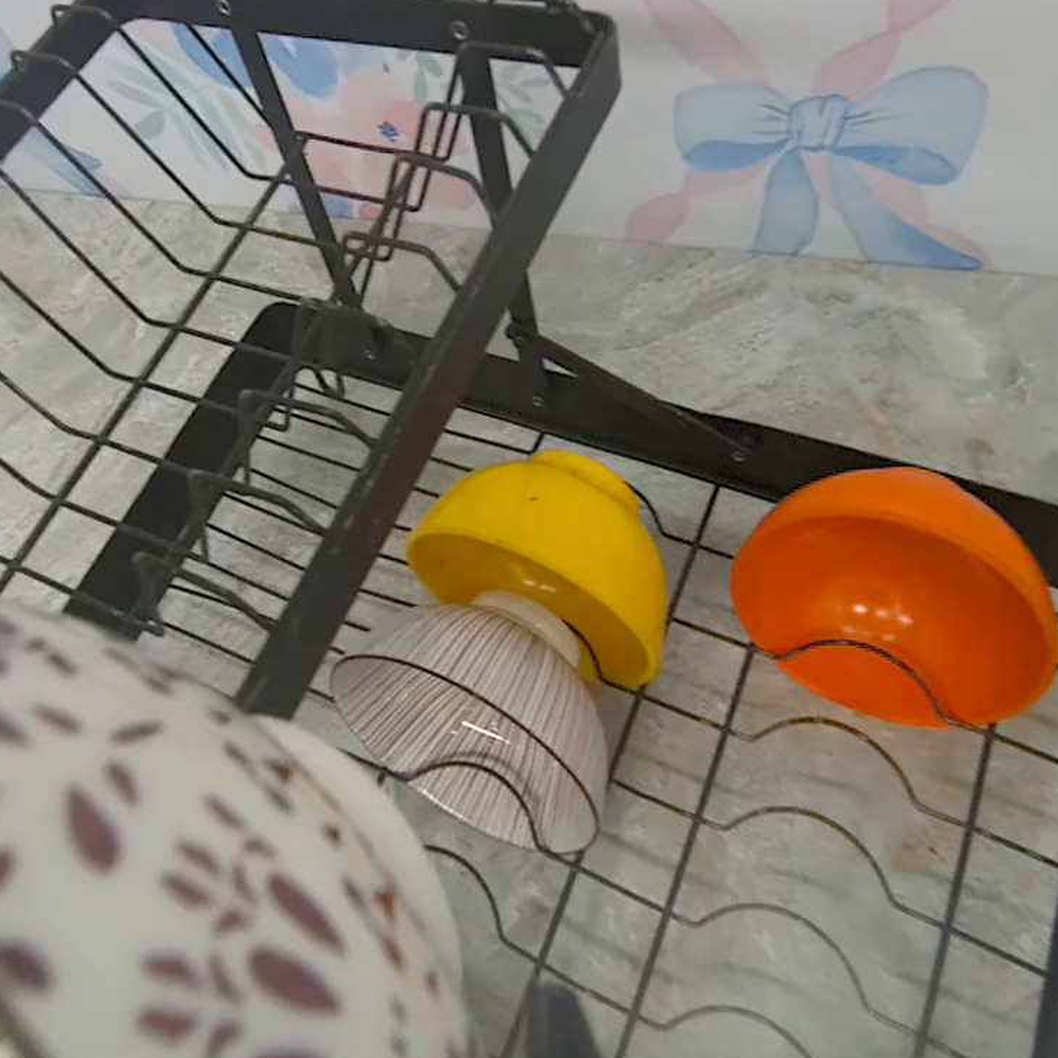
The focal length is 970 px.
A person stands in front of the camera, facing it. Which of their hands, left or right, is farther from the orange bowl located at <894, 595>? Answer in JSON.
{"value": "right"}
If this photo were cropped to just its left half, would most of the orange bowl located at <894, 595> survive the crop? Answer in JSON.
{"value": "no"}
